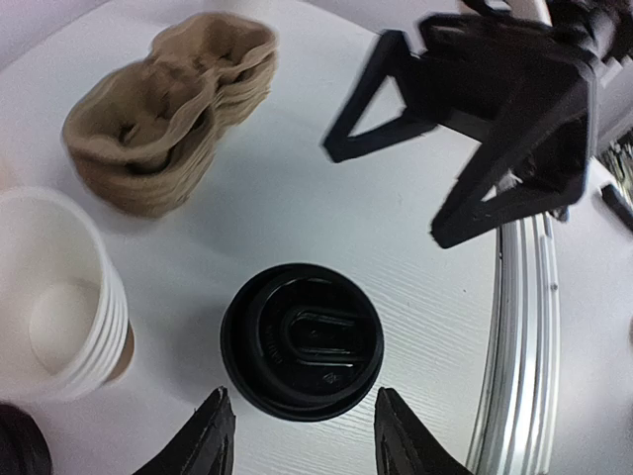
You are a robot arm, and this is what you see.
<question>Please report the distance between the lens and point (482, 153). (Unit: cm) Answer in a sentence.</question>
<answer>In camera coordinates, point (482, 153) has a depth of 9.9 centimetres.</answer>
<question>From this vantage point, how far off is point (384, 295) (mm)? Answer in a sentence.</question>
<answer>From the lens, point (384, 295) is about 304 millimetres away.</answer>
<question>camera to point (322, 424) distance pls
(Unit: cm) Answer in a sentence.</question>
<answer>From where the picture was taken, point (322, 424) is about 23.4 centimetres away.</answer>
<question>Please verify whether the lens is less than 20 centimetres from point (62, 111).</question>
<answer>Nope.</answer>
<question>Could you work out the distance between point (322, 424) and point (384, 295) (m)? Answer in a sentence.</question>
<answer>The straight-line distance between point (322, 424) and point (384, 295) is 0.129 metres.</answer>
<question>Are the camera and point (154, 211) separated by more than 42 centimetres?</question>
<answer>Nope.</answer>
